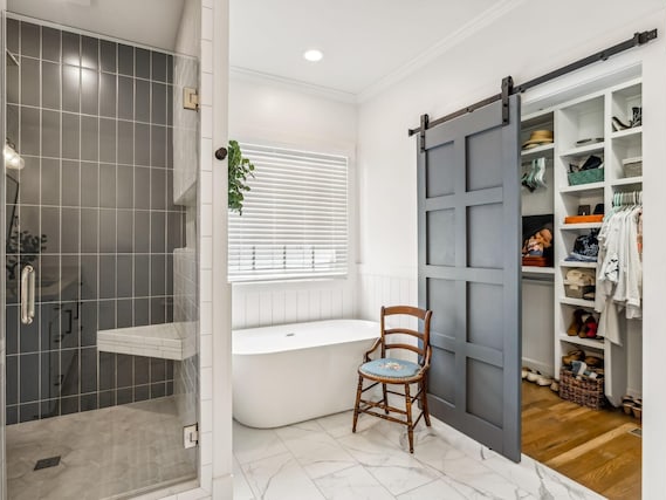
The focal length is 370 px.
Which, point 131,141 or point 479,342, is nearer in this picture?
point 131,141

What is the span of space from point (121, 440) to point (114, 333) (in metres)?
0.50

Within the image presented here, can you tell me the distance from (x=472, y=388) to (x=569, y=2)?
2.20 meters

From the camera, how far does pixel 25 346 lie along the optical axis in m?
1.46

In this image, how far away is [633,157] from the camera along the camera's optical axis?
9.55 feet

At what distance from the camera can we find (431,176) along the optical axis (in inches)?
106

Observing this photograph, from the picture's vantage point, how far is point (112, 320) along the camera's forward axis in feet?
5.32

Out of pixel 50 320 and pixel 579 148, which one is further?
pixel 579 148

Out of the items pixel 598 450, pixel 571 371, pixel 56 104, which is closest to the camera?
pixel 56 104

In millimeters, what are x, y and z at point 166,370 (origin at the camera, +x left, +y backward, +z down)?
(776, -1705, 562)

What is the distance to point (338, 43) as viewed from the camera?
2.63 meters

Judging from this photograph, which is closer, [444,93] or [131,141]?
[131,141]

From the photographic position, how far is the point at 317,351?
2592 mm

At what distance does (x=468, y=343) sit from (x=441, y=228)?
79cm

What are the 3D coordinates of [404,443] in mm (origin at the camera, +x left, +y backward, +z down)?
(-444, -2324, 1208)

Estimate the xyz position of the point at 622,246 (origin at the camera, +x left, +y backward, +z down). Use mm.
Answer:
(-2049, -2676, -25)

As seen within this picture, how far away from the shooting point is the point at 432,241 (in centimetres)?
270

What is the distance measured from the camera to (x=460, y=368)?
243cm

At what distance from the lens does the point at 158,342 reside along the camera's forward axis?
66.5 inches

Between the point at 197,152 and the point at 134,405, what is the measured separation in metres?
1.18

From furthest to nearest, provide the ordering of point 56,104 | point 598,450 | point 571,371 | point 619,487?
point 571,371 > point 598,450 > point 619,487 > point 56,104

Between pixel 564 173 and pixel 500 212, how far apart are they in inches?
59.9

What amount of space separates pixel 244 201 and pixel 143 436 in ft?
6.24
